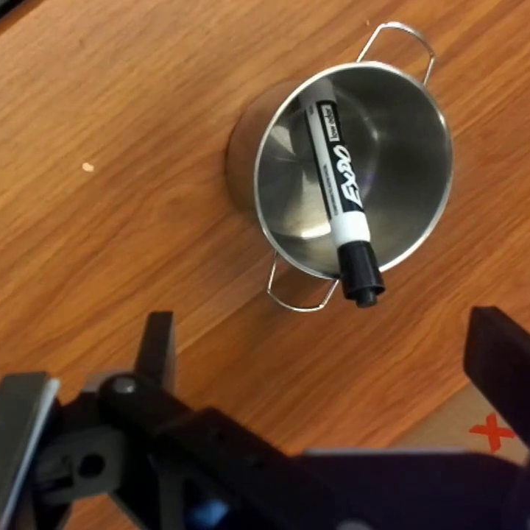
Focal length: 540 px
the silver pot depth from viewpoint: 27 centimetres
